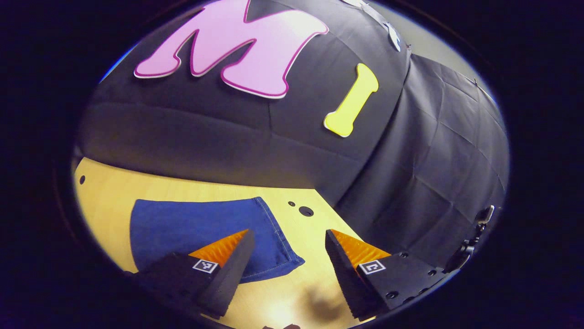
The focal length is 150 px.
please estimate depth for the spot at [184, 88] about 170 millimeters
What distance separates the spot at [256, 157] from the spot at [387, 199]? about 662 millimeters
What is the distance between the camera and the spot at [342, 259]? about 81 millimeters
